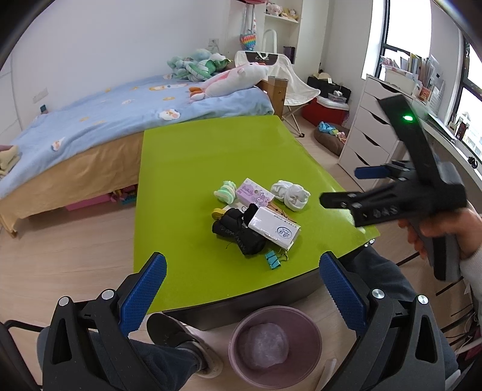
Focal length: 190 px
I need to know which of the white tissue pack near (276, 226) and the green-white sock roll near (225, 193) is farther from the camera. green-white sock roll
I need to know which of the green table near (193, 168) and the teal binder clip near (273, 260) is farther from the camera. green table
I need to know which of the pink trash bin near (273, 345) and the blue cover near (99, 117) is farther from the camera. blue cover
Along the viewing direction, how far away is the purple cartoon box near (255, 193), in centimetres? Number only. 32.1
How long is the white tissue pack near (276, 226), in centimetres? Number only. 6.7
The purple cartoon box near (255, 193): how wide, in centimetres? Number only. 4.2
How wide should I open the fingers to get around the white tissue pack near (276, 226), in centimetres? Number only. 3.9
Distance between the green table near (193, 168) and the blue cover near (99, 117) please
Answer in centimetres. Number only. 74.2
